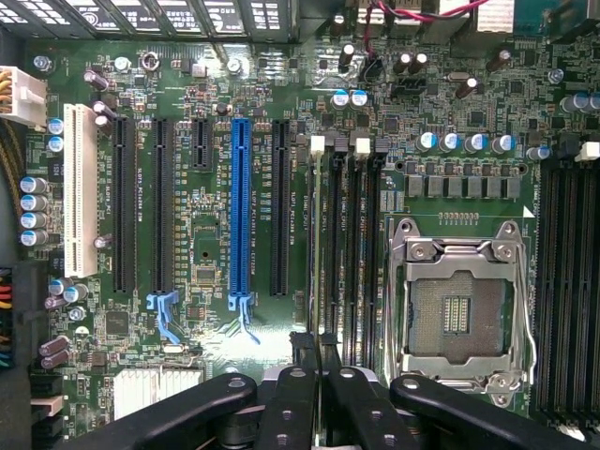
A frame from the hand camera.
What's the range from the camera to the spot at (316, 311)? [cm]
19.4

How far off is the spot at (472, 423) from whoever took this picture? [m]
0.082

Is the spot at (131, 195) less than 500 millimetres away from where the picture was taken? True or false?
true

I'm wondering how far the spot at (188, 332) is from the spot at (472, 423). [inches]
6.0

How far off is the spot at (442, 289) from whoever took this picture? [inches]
7.7

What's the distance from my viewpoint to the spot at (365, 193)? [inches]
7.7

